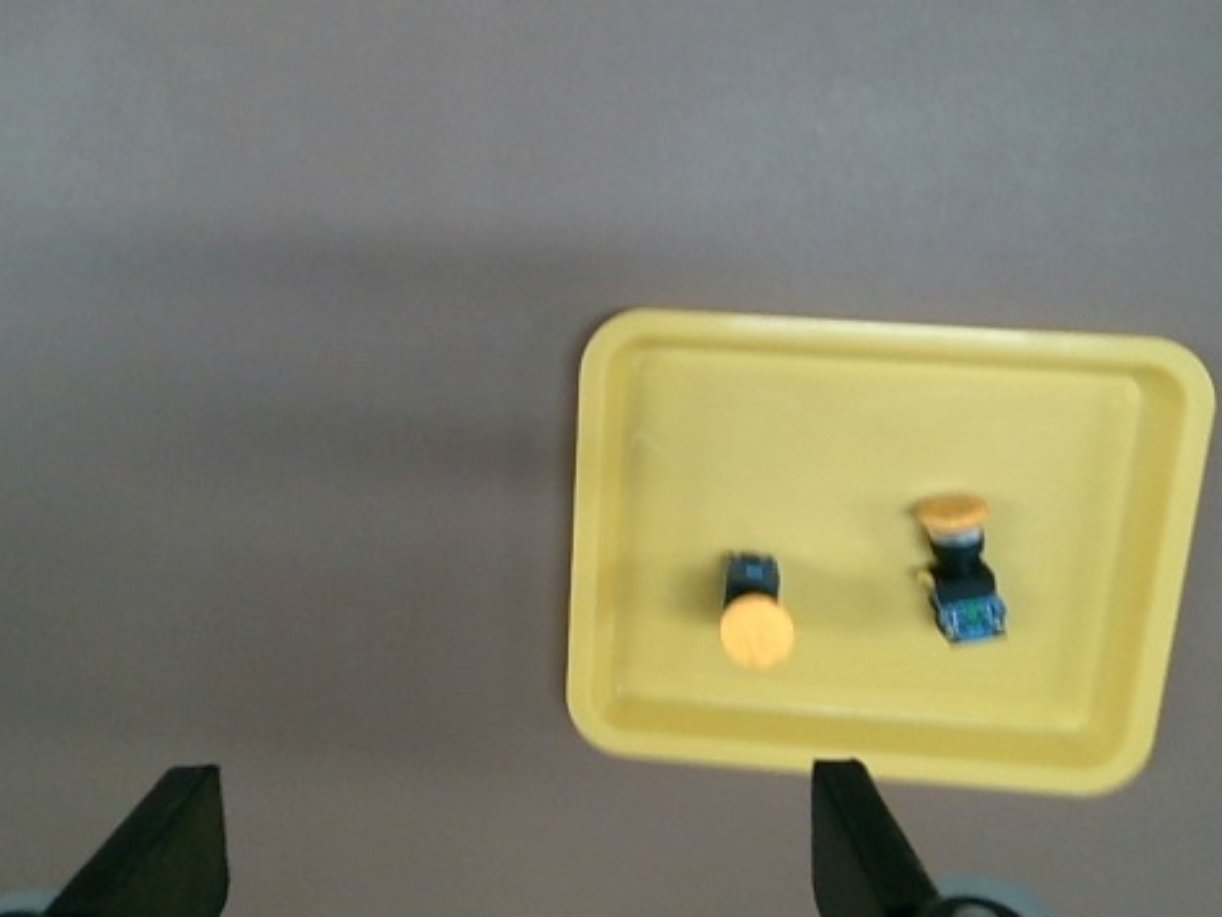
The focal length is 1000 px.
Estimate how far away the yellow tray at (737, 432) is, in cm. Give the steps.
Real size ~ 33.4 cm
Opposite edges: (574, 534), (1185, 569)
Size in the image = sqrt((1185 - 574)**2 + (569 - 534)**2) = 612 px
Distance from the camera = focal length * real size / size in the image = 1000 * 33.4 / 612 = 54.6 cm
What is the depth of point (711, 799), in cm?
62.1
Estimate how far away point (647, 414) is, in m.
0.57
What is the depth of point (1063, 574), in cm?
57.0
